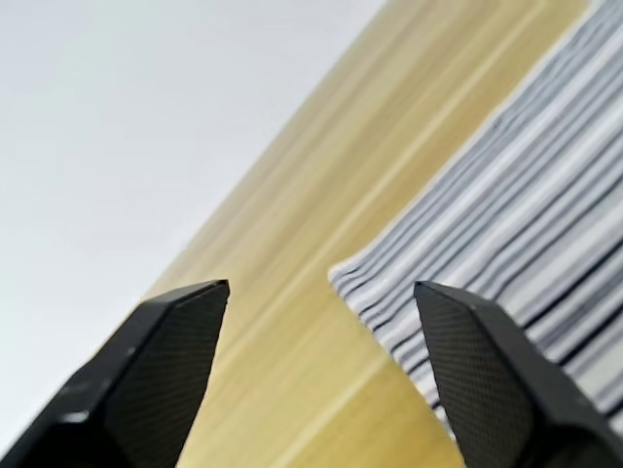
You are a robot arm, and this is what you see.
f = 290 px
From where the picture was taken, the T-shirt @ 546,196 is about 0.161 metres away.
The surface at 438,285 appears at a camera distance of 0.089 metres.
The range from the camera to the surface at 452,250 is 0.182 metres.
